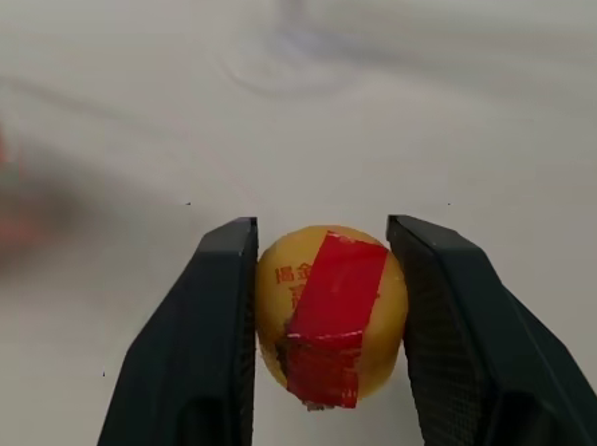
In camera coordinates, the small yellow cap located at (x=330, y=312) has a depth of 3.2 inches.
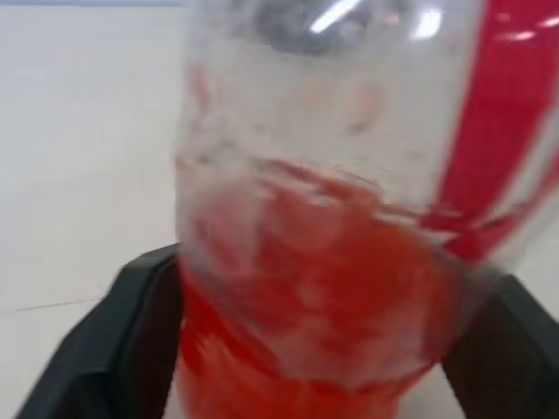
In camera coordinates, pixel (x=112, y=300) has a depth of 2.6 inches.
